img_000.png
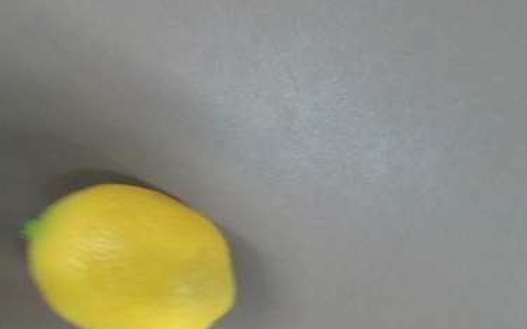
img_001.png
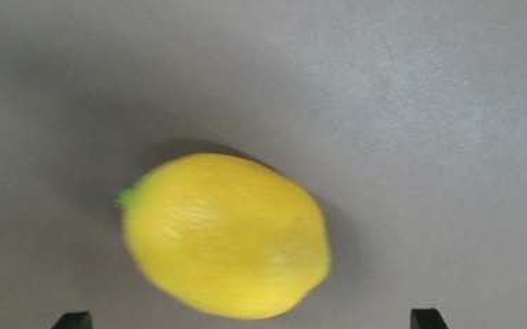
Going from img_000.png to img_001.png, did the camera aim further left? Yes
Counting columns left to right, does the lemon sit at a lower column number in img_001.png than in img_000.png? No
